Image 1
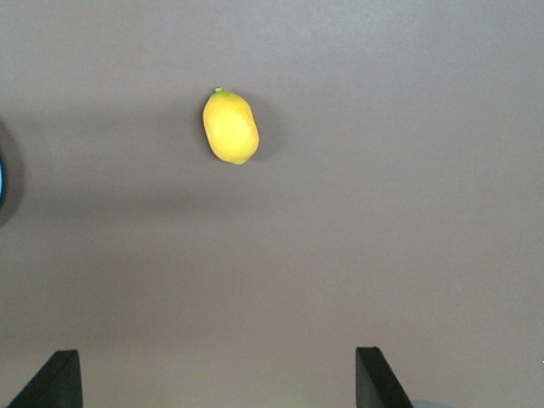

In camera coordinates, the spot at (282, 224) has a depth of 62.6 cm.
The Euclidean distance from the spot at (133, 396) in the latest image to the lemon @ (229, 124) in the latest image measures 44.7 cm.
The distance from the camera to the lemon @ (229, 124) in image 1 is 52.6 cm.
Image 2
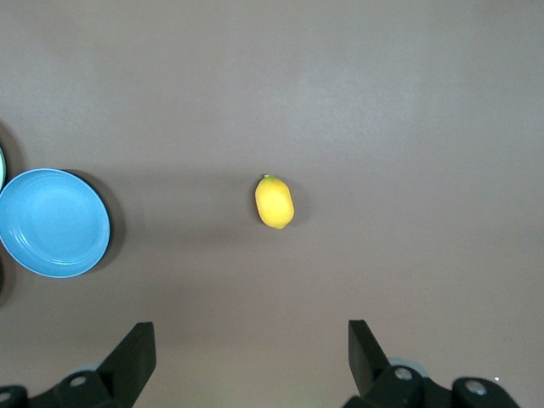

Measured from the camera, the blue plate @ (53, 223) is 58.7 cm away.
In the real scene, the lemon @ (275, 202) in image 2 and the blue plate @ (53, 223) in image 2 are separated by 40.3 cm, point to point.
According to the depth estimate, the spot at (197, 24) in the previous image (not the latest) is 54.2 cm from the camera.
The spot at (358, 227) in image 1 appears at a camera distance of 63.2 cm.
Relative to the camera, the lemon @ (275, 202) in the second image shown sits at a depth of 53.1 cm.
